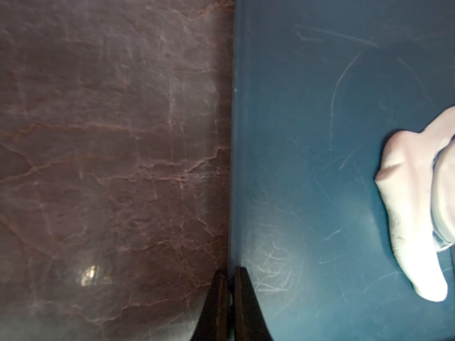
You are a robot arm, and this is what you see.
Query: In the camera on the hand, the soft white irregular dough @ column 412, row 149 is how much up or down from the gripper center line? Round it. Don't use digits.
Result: five centimetres up
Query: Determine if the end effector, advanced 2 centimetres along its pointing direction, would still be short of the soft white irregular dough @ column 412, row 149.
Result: yes
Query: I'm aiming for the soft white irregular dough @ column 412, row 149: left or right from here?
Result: right
